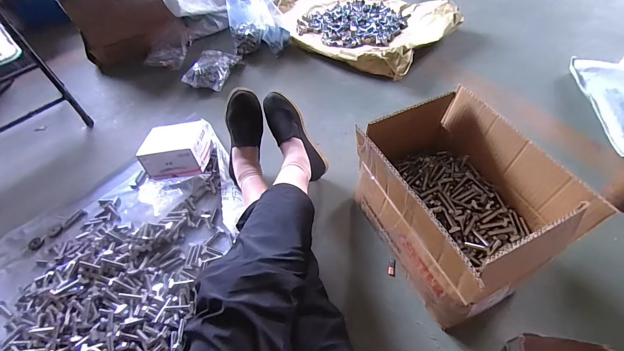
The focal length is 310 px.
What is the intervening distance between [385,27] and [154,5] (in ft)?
2.95

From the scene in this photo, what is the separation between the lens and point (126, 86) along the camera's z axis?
121.6 cm

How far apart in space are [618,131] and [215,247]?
1103 millimetres

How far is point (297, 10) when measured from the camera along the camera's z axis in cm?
140.3

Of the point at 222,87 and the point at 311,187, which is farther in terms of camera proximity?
the point at 222,87

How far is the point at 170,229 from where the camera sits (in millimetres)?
777

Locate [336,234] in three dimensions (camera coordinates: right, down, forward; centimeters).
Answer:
(6.0, 14.2, 75.9)

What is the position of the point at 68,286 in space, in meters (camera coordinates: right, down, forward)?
(-0.522, 0.238, 0.693)

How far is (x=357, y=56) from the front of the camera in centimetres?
105.8

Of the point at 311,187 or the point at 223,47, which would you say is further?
the point at 223,47

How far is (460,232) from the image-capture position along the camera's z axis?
0.61 m

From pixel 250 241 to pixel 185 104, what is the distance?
800 millimetres

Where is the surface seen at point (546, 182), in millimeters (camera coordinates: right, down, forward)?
(397, 11, 522)

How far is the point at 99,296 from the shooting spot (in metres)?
0.67

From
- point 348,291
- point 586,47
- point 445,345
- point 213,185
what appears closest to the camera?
point 445,345

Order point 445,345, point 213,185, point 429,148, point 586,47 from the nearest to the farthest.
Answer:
point 445,345 < point 429,148 < point 213,185 < point 586,47

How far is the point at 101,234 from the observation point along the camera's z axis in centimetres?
80.2

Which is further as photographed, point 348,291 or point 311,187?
point 311,187

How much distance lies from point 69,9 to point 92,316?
1.06 meters

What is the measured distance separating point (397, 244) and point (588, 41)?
46.47 inches

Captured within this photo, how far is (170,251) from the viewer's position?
75.2cm

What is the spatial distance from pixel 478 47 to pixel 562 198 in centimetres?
81.5

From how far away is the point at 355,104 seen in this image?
99.6 centimetres
